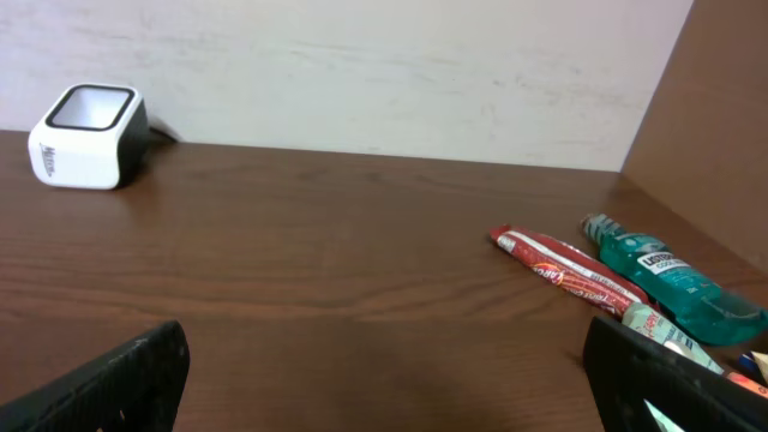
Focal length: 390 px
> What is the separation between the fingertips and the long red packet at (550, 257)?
36cm
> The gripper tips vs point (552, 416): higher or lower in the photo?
higher
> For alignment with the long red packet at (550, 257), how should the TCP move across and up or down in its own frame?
18cm to the right, then 14cm down
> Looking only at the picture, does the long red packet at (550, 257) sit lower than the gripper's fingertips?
no
